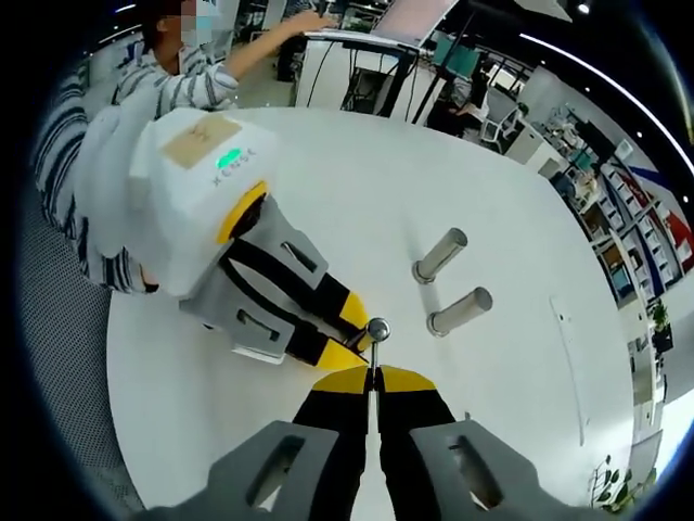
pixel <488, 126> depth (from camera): 71.2 inches
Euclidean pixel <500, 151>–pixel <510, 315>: 140.1 inches
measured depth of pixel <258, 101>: 72.6 inches
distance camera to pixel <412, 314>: 8.0 inches
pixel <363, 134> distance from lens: 14.1 inches
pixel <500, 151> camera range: 104.8 inches
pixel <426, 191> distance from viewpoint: 12.2 inches
